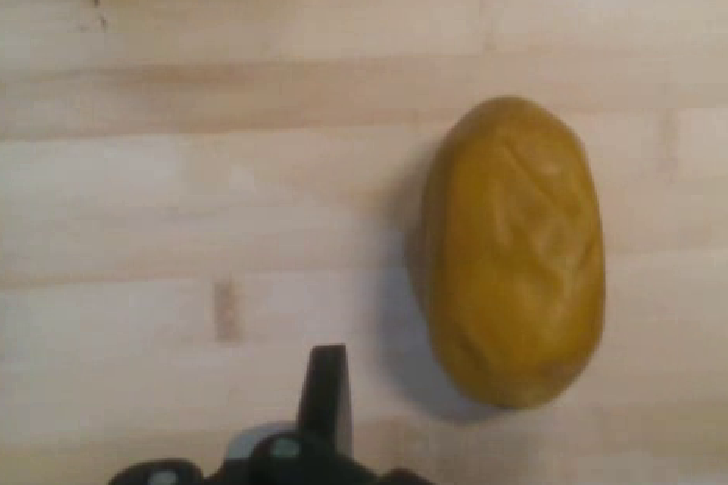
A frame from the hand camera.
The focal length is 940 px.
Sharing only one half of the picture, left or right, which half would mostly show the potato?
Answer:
Right
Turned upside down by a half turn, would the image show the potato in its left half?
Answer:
Yes
